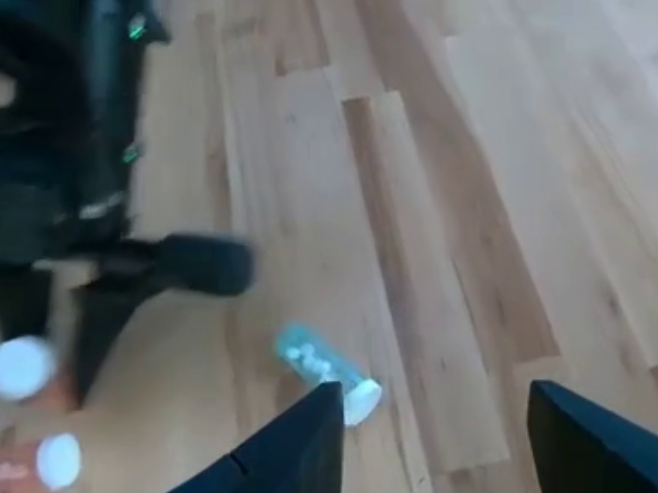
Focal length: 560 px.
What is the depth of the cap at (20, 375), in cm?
26.1
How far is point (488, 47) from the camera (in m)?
0.43
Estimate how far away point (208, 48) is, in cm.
45.0
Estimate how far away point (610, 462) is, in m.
0.07
